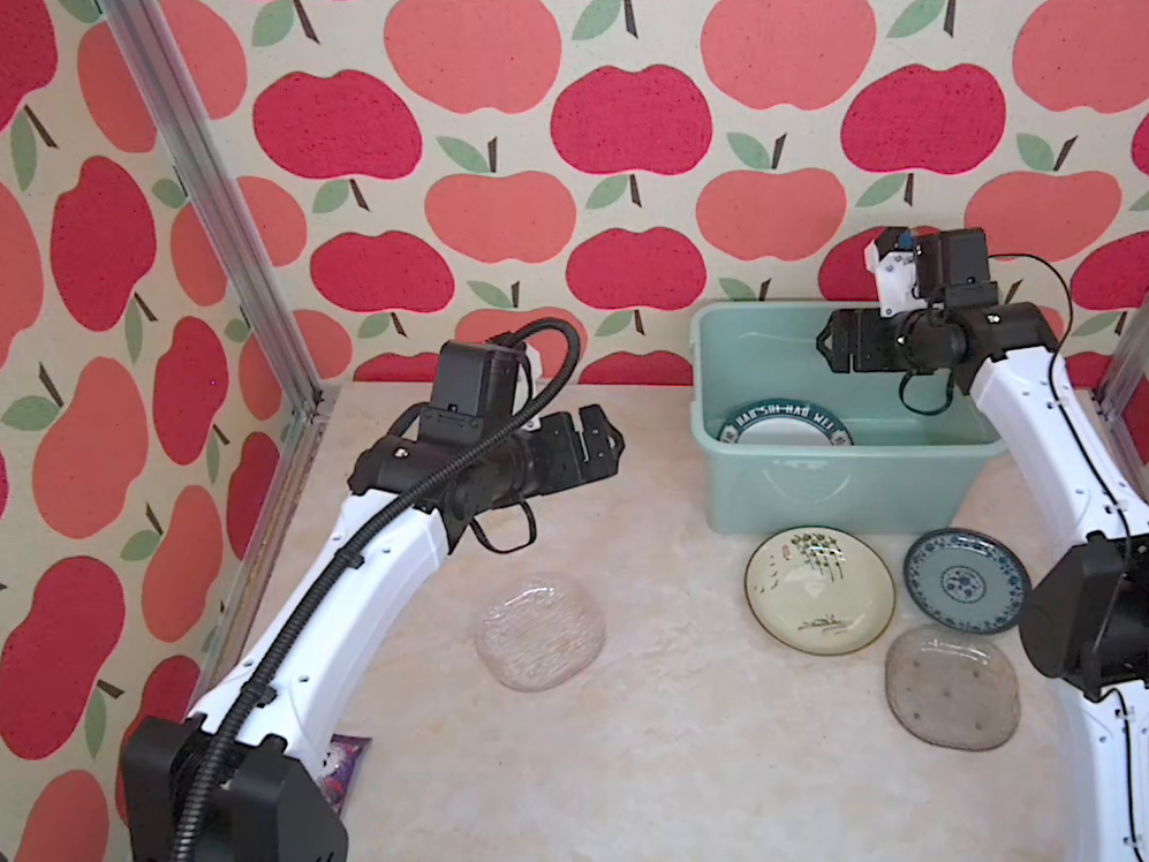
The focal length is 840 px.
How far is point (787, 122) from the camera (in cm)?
97.8
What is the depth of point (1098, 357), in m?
1.224
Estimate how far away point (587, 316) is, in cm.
117.7
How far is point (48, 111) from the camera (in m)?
0.750
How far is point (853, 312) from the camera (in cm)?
87.9
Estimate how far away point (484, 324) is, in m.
1.179
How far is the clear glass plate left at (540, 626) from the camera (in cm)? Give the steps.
Physical size ≈ 15.3 cm
Edge pixels: (495, 581), (584, 670)
Size in pixels = √((584 − 495)² + (670 − 581)²) = 126 px
Depth = focal length × physical size ÷ size in pixels = 840 × 15.3 ÷ 126 = 102.0 cm
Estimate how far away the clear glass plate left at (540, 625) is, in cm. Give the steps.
Physical size ≈ 14.9 cm
Edge pixels: (494, 671), (586, 579)
Size in pixels = √((586 − 494)² + (671 − 579)²) = 130 px
Depth = focal length × physical size ÷ size in pixels = 840 × 14.9 ÷ 130 = 96.3 cm
